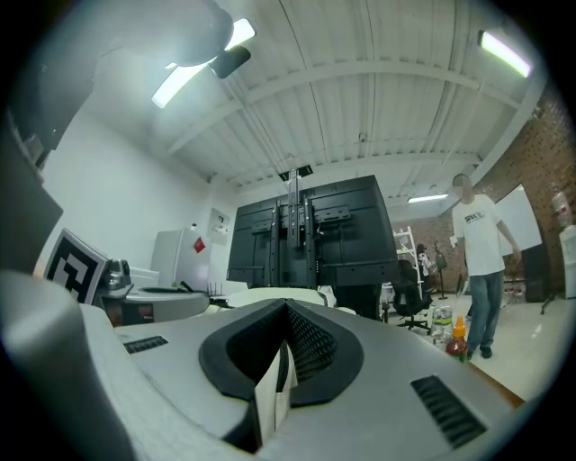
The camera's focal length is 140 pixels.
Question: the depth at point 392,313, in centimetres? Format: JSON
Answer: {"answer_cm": 208}

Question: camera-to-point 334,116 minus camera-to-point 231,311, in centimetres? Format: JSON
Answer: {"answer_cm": 145}

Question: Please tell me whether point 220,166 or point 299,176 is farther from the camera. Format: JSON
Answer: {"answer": "point 220,166"}

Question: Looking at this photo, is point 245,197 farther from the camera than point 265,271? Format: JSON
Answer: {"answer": true}

